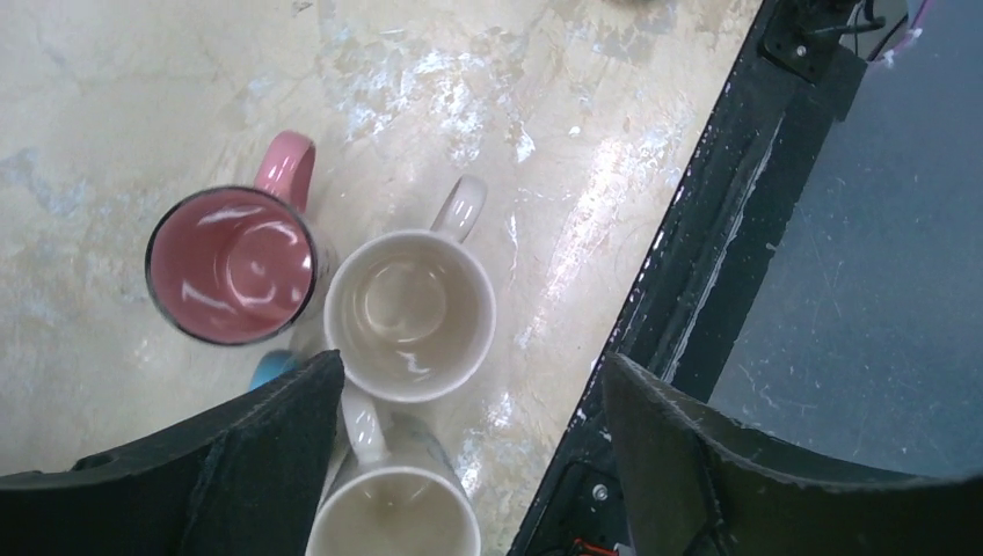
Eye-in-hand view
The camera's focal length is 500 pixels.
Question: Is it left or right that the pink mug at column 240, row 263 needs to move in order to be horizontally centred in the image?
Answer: right

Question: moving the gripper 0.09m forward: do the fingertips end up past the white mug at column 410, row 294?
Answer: no

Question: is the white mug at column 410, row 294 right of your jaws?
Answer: no

